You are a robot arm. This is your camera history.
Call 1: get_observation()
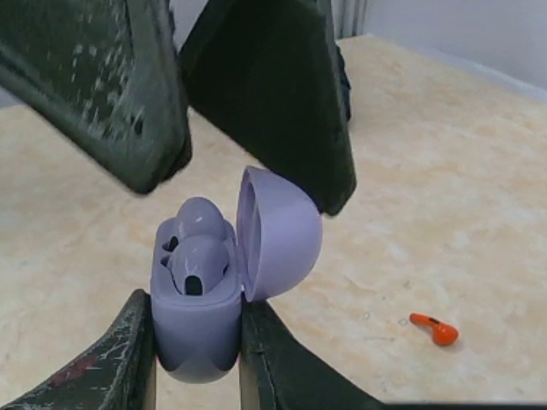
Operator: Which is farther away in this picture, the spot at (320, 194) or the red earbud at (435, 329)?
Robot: The red earbud at (435, 329).
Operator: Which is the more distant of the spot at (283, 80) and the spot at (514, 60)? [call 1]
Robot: The spot at (514, 60).
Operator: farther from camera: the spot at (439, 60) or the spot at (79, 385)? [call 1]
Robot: The spot at (439, 60).
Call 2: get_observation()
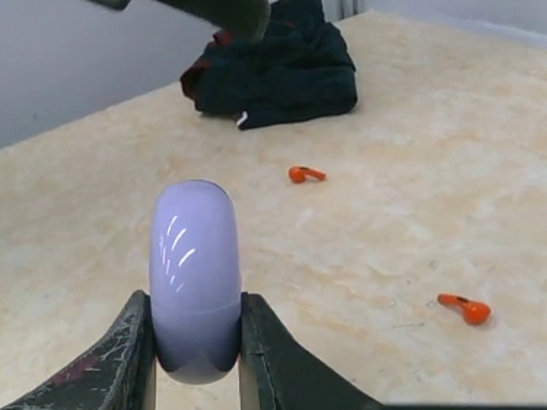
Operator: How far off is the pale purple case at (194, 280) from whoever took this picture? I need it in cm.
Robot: 11.7 centimeters.
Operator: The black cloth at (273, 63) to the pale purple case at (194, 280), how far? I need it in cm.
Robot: 53.9 centimeters.
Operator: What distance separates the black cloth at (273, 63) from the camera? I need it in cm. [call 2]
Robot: 62.9 centimeters.
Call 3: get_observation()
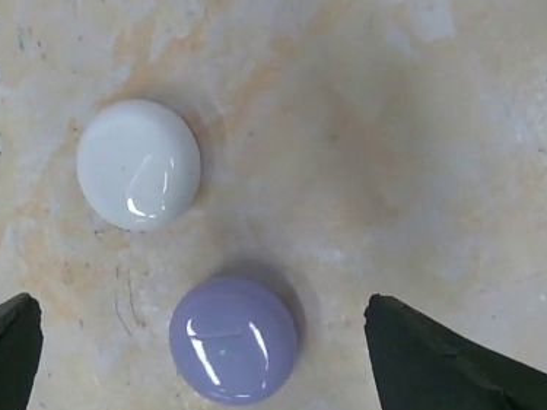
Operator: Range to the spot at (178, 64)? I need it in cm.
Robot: 21.7 centimeters.
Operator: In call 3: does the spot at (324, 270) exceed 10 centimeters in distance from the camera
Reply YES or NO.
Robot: YES.
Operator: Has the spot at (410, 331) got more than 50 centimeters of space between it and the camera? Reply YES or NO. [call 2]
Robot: NO.
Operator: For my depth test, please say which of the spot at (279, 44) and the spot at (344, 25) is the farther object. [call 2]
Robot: The spot at (344, 25).
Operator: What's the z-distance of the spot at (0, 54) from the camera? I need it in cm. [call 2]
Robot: 68.7 centimeters.
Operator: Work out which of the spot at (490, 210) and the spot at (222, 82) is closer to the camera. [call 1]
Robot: The spot at (222, 82).
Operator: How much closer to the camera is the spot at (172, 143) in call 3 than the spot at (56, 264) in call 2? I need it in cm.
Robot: 25.5 centimeters.
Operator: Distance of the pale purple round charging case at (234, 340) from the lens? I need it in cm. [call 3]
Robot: 20.4 centimeters.
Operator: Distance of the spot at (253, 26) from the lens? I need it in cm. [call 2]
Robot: 19.3 centimeters.
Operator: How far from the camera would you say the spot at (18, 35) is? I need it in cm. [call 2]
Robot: 69.0 centimeters.
